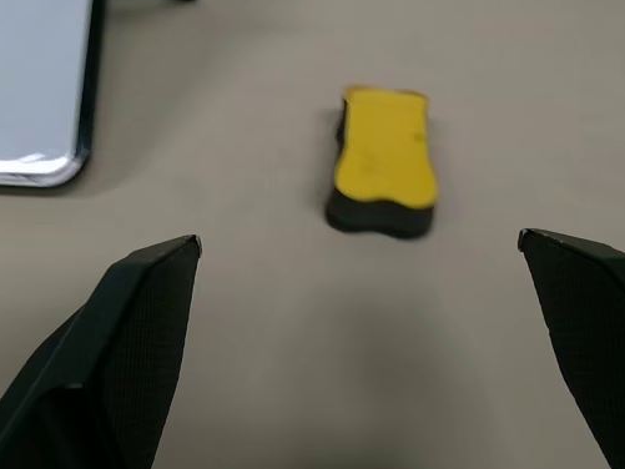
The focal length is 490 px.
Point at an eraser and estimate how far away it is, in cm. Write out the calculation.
Position in the image: (382, 161)
Edge pixels: (337, 157), (432, 168)
Size in the image = √((432 − 337)² + (168 − 157)²) = 96 px
Actual size ≈ 3.5 cm
Depth = focal length × actual size ÷ size in the image = 490 × 3.5 ÷ 96 = 17.9 cm
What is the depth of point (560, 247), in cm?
8.7
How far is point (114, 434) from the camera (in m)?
0.064
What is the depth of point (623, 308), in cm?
7.1
